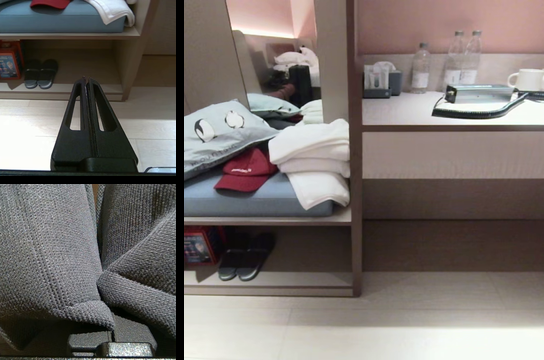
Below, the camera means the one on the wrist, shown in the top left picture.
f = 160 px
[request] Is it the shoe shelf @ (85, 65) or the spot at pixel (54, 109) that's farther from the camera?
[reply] shoe shelf @ (85, 65)
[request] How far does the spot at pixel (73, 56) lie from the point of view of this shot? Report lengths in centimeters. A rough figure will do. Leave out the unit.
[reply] 121
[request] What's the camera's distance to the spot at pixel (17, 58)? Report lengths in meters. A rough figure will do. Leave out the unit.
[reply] 0.94
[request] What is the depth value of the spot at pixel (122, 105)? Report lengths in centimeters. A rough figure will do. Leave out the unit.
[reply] 98
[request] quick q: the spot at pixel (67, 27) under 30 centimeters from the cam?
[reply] no
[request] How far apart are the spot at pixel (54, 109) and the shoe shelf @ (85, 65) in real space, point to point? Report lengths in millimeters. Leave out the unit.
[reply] 394
